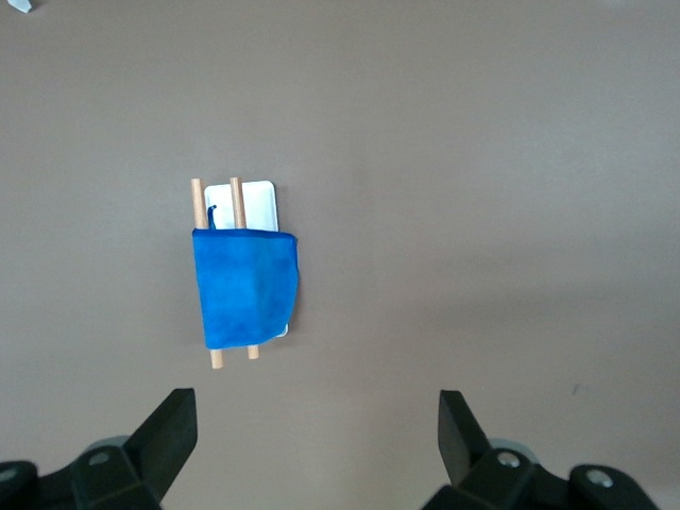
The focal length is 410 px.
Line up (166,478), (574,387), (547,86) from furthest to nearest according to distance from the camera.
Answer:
(574,387), (547,86), (166,478)

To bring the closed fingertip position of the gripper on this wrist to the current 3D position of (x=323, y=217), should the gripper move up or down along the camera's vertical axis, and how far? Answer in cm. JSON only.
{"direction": "up", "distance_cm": 12.7}

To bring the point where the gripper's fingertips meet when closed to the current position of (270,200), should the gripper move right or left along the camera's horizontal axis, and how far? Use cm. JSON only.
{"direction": "left", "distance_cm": 10.0}

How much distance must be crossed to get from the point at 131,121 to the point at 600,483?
70.8 centimetres

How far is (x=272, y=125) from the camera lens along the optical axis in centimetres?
62.2

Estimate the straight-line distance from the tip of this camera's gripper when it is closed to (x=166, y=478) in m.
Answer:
0.059

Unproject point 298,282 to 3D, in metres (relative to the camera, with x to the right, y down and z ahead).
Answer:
(-0.071, 0.035, 0.644)

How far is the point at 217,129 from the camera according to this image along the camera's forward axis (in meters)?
0.624

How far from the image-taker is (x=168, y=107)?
2.044ft

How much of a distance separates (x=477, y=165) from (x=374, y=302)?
0.856 feet

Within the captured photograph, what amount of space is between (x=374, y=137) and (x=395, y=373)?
36.9 centimetres

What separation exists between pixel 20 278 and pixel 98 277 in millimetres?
127

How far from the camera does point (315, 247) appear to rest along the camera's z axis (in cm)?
64.0

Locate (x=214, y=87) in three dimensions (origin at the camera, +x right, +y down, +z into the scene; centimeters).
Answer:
(-19.5, -26.0, 61.8)

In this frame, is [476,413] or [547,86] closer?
[547,86]

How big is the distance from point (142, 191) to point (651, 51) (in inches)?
31.05

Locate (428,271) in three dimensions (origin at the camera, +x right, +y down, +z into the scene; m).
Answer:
(0.132, 0.018, 0.638)

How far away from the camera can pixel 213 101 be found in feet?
2.036

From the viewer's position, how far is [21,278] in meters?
0.655

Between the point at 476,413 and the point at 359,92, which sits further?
the point at 476,413

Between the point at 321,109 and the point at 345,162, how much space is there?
0.086 metres

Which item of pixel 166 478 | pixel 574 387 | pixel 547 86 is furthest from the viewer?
pixel 574 387

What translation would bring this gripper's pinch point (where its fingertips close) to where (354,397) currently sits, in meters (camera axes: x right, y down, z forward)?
(0.028, 0.160, 0.497)

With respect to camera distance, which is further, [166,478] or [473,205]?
[473,205]

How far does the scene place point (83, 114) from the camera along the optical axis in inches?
24.69

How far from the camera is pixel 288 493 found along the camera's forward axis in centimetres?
68.0

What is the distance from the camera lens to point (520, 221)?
627mm
